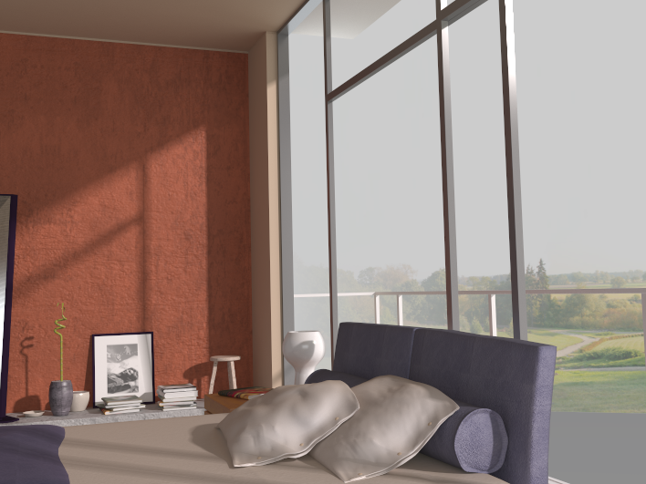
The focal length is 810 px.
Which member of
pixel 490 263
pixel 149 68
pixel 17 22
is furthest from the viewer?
pixel 490 263

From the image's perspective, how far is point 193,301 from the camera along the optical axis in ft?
21.7

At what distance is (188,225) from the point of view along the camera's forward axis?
6639 mm

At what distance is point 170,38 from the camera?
651 cm

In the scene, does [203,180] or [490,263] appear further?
[490,263]

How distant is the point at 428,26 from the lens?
4.00 metres

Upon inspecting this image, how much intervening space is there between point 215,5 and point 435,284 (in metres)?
17.9

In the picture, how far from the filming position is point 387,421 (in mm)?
2522

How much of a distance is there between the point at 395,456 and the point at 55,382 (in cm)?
407

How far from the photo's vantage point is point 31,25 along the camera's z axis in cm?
616

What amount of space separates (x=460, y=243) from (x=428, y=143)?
3051 millimetres

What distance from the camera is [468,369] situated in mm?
2694

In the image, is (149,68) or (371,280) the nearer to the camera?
(149,68)

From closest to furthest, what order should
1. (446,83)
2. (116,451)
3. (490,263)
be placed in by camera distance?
(116,451), (446,83), (490,263)

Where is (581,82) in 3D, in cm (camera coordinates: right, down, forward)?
(709, -438, 2177)

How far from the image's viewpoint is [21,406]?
242 inches

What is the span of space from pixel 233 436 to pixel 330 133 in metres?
2.96

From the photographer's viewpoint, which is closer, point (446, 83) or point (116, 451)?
point (116, 451)

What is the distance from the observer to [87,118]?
21.1 feet

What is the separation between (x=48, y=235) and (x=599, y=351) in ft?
59.0

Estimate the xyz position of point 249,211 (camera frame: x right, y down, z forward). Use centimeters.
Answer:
(-61, -25, 682)

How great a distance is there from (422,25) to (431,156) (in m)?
3.87

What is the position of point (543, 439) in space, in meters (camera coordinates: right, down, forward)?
(0.64, 0.57, 2.33)
